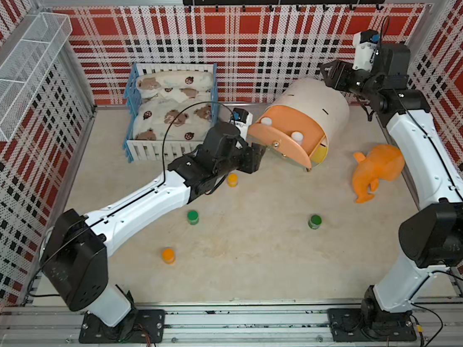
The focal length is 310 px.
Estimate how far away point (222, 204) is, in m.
0.97
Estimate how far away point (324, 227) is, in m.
0.91
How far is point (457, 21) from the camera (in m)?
0.87
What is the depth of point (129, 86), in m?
1.03
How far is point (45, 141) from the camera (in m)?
0.98
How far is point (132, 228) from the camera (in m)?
0.49
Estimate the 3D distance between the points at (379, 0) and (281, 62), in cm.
36.6
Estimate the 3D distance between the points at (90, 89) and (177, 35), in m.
0.46
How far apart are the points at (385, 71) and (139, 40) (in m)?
0.79
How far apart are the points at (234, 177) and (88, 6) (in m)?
0.71
